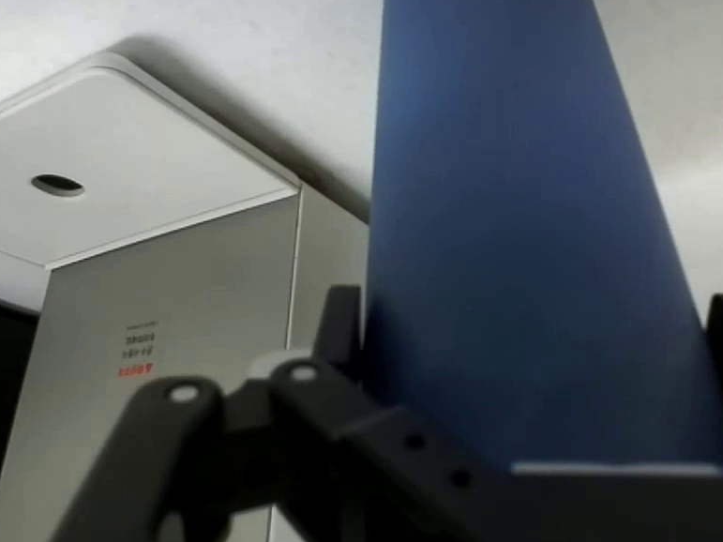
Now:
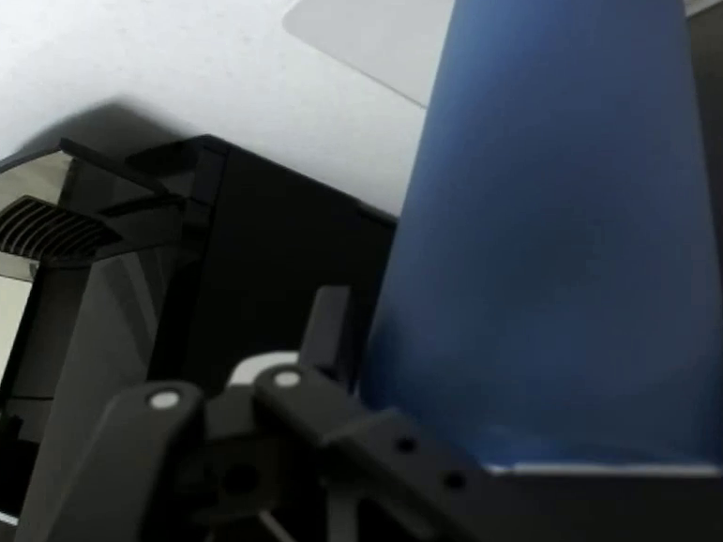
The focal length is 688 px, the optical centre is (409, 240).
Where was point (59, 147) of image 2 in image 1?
out of view
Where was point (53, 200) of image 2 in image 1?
out of view
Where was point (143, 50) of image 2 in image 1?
out of view
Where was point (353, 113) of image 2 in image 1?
out of view
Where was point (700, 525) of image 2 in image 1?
on the gripper
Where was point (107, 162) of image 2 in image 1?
out of view
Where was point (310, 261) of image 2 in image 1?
out of view
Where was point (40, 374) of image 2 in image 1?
out of view
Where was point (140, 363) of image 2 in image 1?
out of view
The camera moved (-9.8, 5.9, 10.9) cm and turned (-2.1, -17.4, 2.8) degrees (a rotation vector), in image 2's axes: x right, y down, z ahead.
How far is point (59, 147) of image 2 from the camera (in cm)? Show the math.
Same point in image 1: out of view, so can't triangulate
Estimated depth ≈ 33.8 cm
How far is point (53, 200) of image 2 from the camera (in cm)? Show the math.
Same point in image 1: out of view, so can't triangulate
Estimated depth ≈ 40.0 cm
